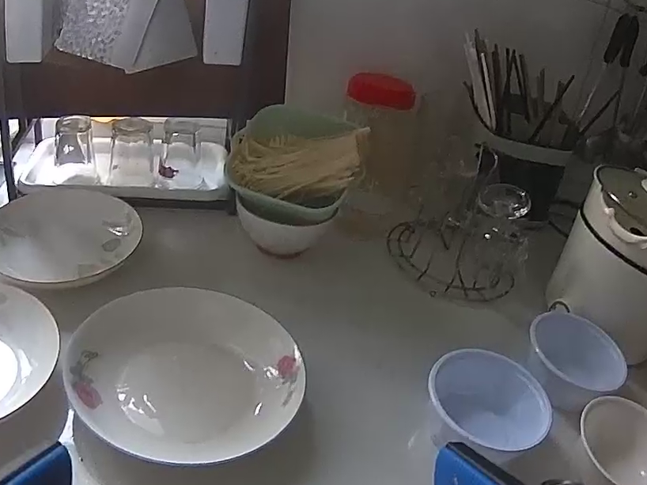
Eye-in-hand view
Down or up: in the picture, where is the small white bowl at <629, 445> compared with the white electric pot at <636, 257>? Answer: down
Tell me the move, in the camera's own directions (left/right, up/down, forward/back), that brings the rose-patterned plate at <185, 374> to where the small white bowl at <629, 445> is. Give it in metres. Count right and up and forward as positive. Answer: +0.437, -0.078, -0.026
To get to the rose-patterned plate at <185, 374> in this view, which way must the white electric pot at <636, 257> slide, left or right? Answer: left
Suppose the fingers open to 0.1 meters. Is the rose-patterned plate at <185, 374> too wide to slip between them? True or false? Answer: True
